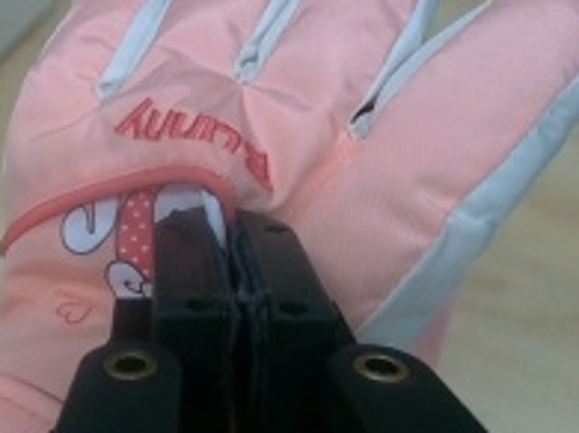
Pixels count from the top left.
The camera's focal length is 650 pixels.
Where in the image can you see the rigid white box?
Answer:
can't see any rigid white box
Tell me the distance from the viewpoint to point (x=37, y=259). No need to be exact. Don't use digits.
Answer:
twelve centimetres
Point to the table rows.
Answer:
not in the image
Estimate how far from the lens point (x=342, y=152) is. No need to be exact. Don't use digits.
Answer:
fourteen centimetres
